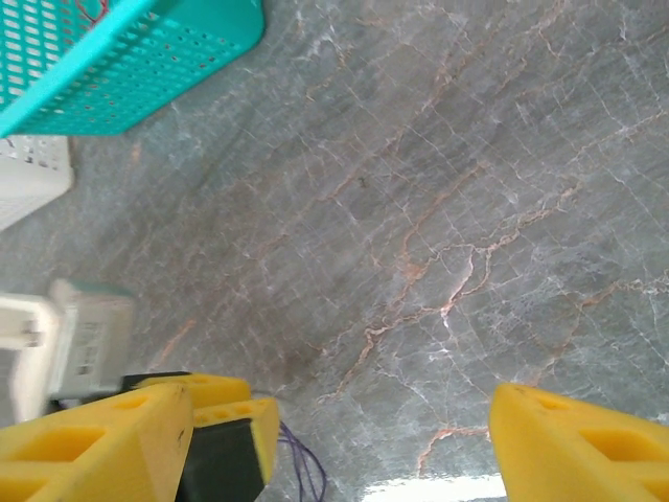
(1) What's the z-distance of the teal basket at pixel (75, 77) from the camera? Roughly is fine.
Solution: Approx. 0.23 m
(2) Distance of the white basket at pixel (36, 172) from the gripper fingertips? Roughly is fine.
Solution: Approx. 0.42 m
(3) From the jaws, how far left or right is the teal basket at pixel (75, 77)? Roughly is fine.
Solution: Left 0.15 m
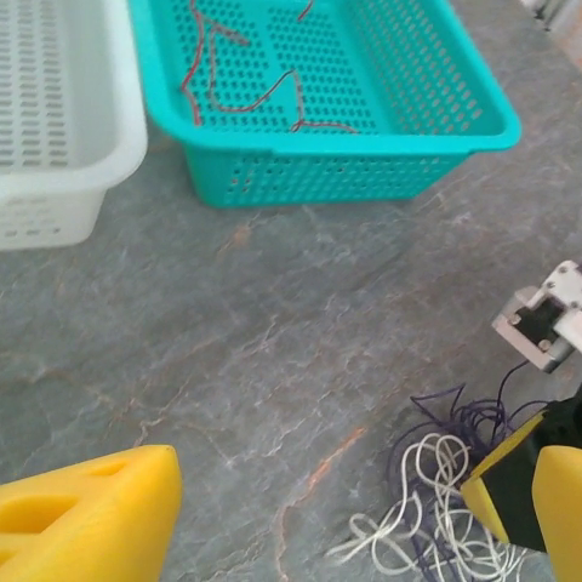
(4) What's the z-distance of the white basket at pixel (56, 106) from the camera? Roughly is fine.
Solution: Approx. 0.35 m
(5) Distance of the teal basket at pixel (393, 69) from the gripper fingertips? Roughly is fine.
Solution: Approx. 0.45 m
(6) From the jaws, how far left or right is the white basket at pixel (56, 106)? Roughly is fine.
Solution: Left 0.23 m
